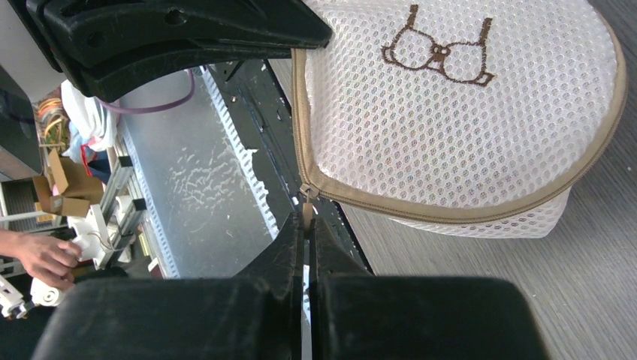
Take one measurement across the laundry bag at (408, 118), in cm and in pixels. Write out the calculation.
Actual size ≈ 14.6 cm
Edge pixels: (294, 118), (618, 118)
Apparent size = 618 - 294 = 324 px
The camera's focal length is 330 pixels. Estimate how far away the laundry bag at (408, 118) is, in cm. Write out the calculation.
Distance = focal length × actual size / apparent size = 330 × 14.6 / 324 = 14.9 cm
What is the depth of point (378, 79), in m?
0.158
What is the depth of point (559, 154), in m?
0.139
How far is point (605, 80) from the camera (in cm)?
14.4
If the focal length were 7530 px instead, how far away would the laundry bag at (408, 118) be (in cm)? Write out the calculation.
Distance = focal length × actual size / apparent size = 7530 × 14.6 / 324 = 339.3 cm
